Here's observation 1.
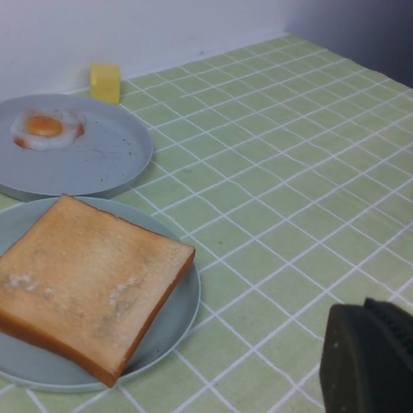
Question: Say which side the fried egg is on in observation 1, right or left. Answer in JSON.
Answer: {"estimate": "left"}

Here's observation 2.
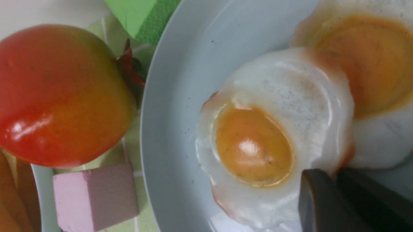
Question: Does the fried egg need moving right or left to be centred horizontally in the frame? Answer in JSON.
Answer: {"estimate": "left"}

